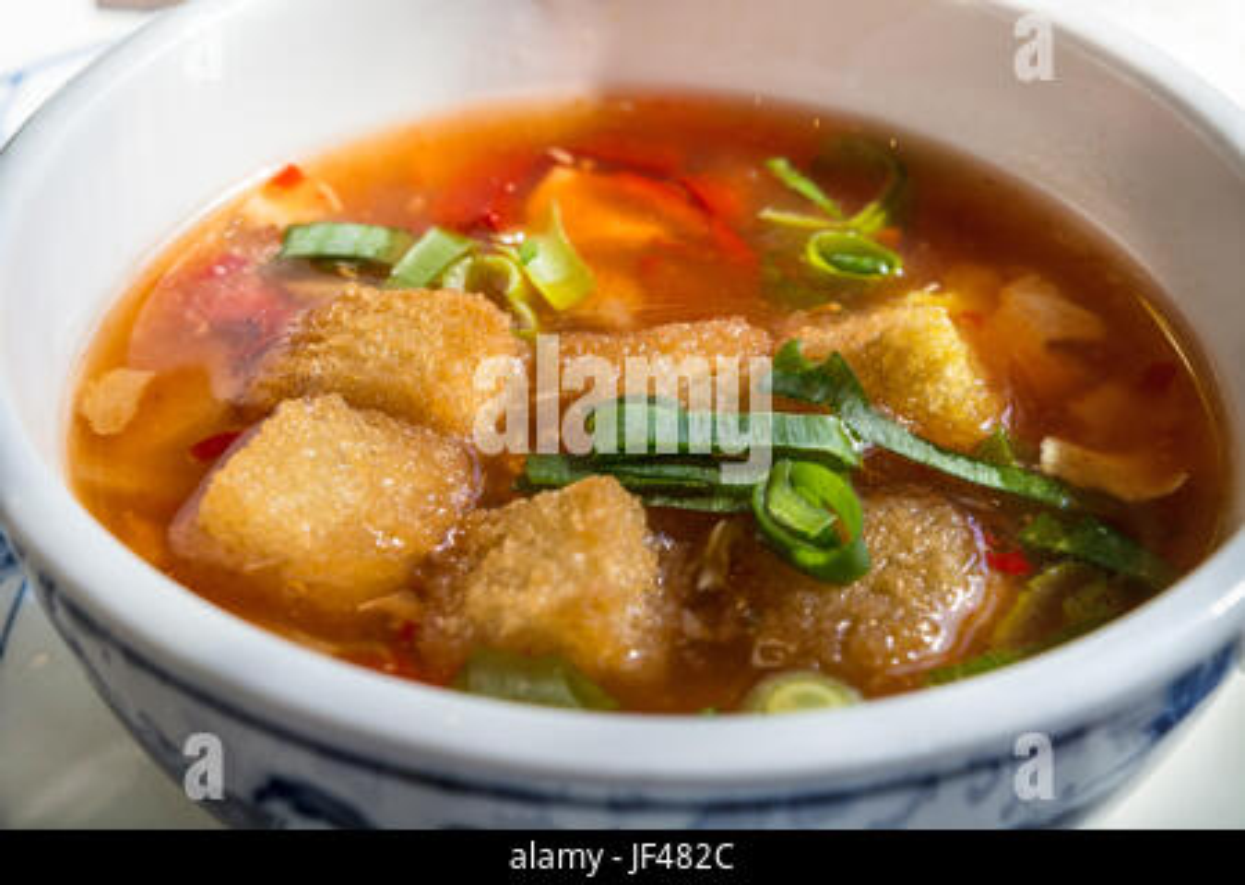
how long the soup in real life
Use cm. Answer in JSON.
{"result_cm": 11.3}
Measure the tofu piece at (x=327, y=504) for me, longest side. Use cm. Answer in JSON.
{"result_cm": 2.9}
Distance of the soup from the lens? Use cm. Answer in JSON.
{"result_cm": 21.6}
